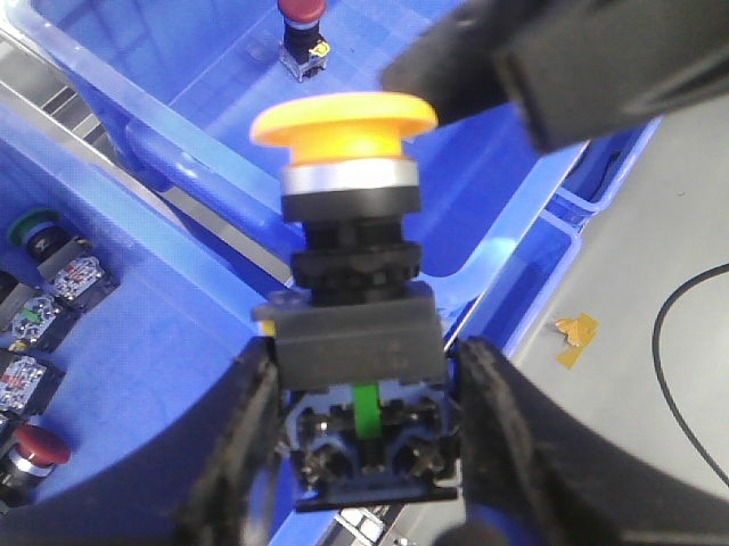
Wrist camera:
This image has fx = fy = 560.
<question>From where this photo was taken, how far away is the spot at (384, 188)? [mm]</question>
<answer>Approx. 113 mm.</answer>
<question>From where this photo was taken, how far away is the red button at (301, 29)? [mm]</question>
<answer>Approx. 499 mm.</answer>
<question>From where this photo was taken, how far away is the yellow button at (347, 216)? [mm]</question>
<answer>Approx. 112 mm.</answer>
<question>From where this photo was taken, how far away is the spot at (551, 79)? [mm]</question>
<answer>Approx. 121 mm.</answer>
